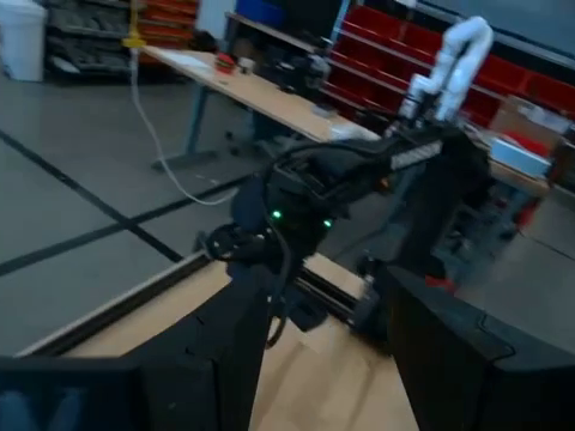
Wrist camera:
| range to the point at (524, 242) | 4.12 metres |
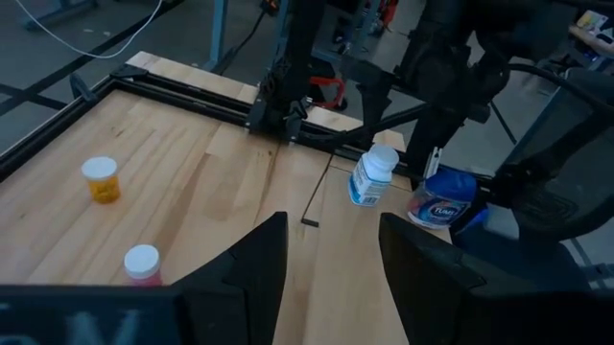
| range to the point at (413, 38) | 0.34 metres |
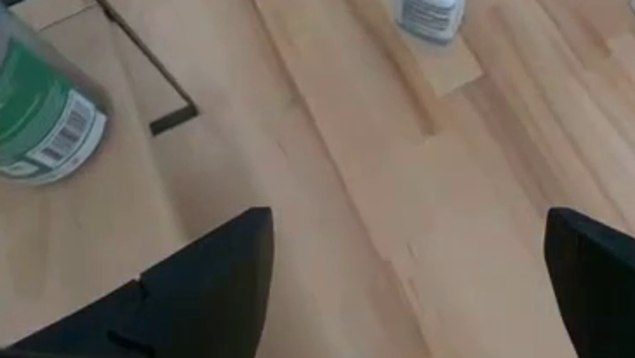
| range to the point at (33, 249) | 0.28 metres |
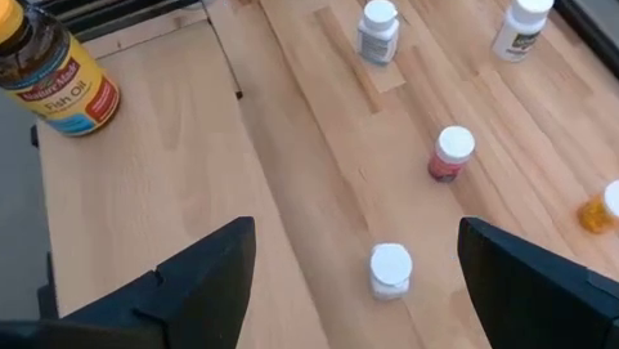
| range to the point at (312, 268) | 0.48 metres |
